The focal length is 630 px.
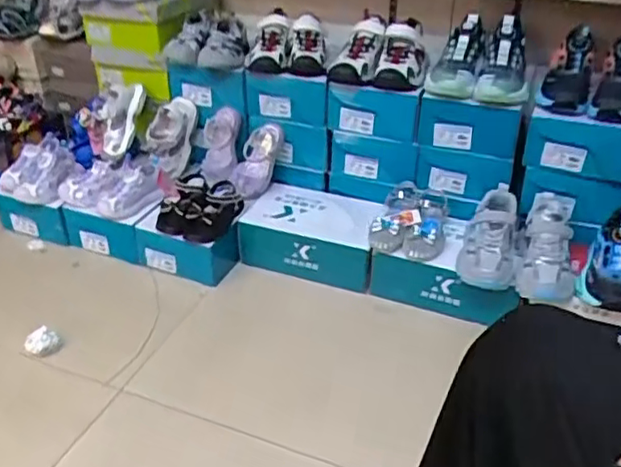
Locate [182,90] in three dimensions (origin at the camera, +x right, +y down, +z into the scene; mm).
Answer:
(-334, -371, 1628)

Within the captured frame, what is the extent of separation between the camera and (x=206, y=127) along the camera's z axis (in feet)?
5.300

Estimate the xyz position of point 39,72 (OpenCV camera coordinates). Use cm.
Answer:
(-80.2, -47.5, 185.4)

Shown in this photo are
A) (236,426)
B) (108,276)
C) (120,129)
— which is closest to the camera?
(236,426)

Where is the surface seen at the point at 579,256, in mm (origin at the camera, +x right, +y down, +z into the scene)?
(572, 49, 1331)

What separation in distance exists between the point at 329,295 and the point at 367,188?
0.943 feet

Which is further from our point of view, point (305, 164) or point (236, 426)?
point (305, 164)

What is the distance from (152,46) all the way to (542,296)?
1.107 metres

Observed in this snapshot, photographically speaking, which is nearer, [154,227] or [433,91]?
[433,91]

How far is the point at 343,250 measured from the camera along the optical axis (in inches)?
54.31

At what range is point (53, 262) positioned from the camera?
60.43 inches

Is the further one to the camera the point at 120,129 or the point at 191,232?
the point at 120,129

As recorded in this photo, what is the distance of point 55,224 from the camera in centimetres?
157.5

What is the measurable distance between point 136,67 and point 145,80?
4.3 cm

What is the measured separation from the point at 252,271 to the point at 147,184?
1.423 feet

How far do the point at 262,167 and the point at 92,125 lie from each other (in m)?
0.499

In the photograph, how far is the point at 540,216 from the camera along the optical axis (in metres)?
1.238

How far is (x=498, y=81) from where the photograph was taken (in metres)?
1.213

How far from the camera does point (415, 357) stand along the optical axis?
1361 mm

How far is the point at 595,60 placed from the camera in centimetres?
114.0

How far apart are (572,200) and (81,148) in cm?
124.4

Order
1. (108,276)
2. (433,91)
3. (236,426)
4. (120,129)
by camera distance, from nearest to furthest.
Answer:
(236,426), (433,91), (108,276), (120,129)

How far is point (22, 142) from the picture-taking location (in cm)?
169.9
